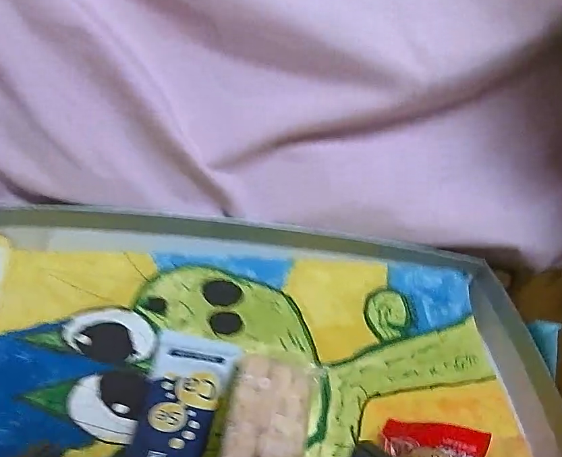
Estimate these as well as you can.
In terms of depth, which comes first from the camera: the spot at pixel (556, 173) or the spot at pixel (66, 177)?
Of the spot at pixel (556, 173) and the spot at pixel (66, 177), the one in front from the camera's view is the spot at pixel (66, 177).
i need the depth for the spot at pixel (183, 219)
(Unit: inches)
Seen from the camera, the spot at pixel (183, 219) lies at a depth of 11.9 inches.
How far away from the viewer does the spot at pixel (416, 82) sit? (Unit: inches)
The distance between the lens and the spot at pixel (416, 82) is 12.0 inches.
The spot at pixel (413, 235) and the spot at pixel (395, 102): distance? (Unit: inches)
From the spot at pixel (413, 235) to the spot at pixel (395, 102) it is 3.5 inches.
Distance of the spot at pixel (413, 235) from the lens? (Unit: inches)
Seen from the camera, the spot at pixel (413, 235) lies at a depth of 13.2 inches.
Camera distance of the spot at pixel (495, 83)? (Unit: inches)
The spot at pixel (495, 83) is at a depth of 13.6 inches.
How far into the scene is the spot at pixel (395, 102), counting from the camera? (Unit: inches)
Measured from the camera, the spot at pixel (395, 102) is 12.2 inches away.
